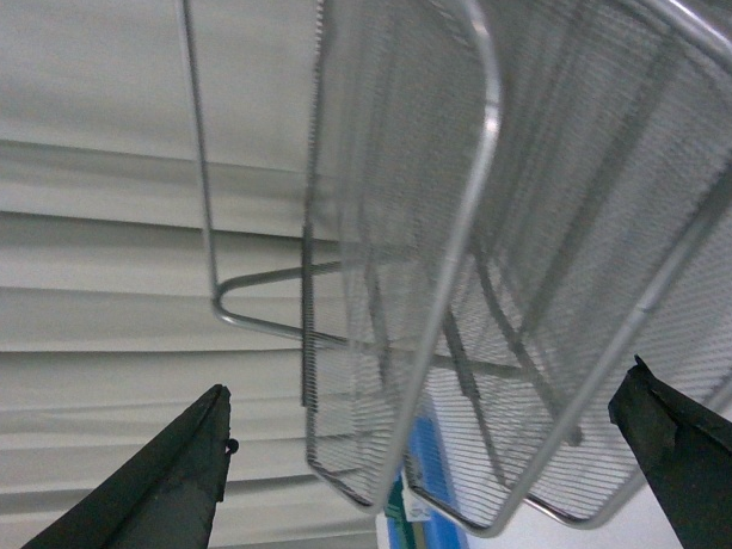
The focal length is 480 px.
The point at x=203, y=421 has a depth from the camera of 0.08 meters.
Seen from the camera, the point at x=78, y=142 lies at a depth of 0.41 meters.
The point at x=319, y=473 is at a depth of 0.27 meters.
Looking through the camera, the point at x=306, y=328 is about 0.35 meters away.
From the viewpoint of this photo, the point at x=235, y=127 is 0.42 meters away.
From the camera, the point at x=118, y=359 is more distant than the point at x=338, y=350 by 0.23 meters.
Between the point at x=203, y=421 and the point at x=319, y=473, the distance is 0.20 meters.
